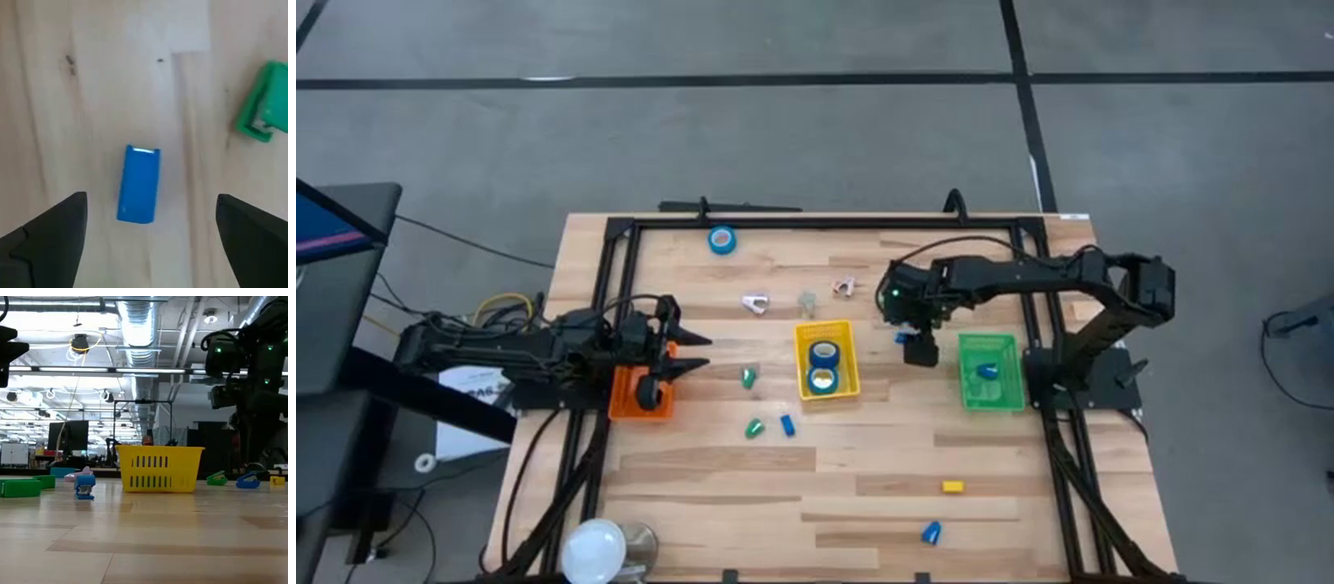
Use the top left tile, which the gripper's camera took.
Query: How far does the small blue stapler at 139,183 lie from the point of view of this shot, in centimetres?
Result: Looks like 13.4 centimetres.
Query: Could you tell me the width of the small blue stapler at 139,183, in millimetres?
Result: I'd estimate 18 millimetres.
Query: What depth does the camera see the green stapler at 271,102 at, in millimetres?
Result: The camera is 124 millimetres from the green stapler at 271,102.
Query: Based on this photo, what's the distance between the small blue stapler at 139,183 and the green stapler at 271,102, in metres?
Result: approx 0.070 metres
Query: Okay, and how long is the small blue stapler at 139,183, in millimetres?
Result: My estimate is 36 millimetres.
